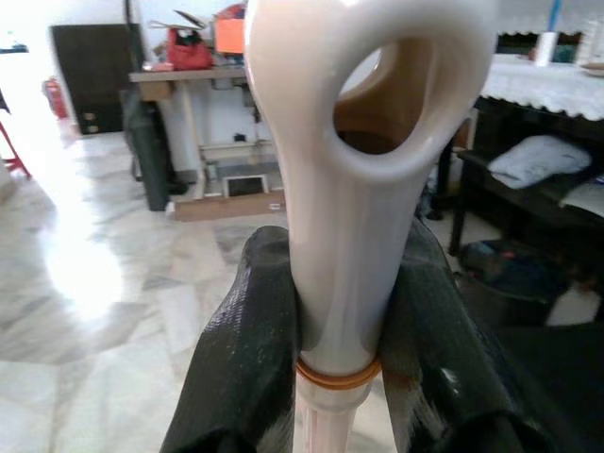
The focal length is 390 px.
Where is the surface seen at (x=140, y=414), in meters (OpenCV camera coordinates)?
(-0.422, 0.484, 0.977)

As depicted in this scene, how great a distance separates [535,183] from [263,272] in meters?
1.225

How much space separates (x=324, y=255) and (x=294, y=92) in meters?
0.027

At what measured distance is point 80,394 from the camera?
1.033 metres

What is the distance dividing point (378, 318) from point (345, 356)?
13 millimetres

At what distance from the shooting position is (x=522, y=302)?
926mm

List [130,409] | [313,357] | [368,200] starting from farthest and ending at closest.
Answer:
1. [130,409]
2. [313,357]
3. [368,200]

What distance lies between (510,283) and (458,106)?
1057mm

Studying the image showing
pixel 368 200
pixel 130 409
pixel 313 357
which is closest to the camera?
pixel 368 200

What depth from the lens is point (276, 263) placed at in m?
0.077

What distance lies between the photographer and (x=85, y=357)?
114.0 cm

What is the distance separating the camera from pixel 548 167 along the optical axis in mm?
1109

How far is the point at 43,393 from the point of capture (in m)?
1.039

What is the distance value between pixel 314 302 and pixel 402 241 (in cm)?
2.0

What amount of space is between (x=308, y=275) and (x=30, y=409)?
1.268 m

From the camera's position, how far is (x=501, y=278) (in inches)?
39.32

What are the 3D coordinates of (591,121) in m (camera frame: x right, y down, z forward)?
(0.744, -0.270, 1.003)

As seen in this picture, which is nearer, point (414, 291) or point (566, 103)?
point (414, 291)

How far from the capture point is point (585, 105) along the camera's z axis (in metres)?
1.004

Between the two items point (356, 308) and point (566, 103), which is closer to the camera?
point (356, 308)

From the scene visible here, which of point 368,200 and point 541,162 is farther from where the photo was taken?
point 541,162

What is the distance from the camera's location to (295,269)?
73 millimetres

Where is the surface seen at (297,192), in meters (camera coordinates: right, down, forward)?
(-0.001, -0.005, 0.062)
